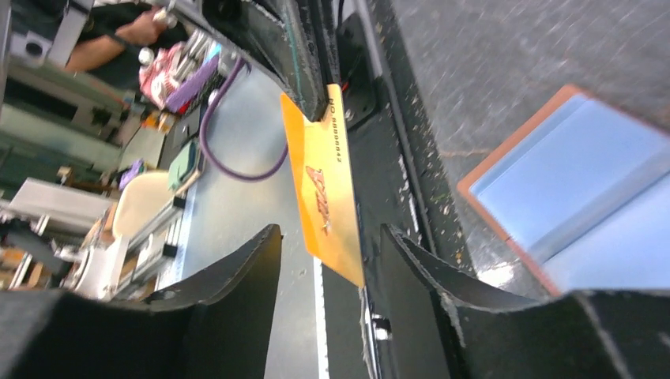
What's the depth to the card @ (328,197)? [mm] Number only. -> 148
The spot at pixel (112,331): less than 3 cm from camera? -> nope
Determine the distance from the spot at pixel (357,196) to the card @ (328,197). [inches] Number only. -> 8.0
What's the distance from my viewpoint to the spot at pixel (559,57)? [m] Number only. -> 0.252
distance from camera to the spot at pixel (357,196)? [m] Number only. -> 0.350
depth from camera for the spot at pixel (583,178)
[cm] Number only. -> 20.6
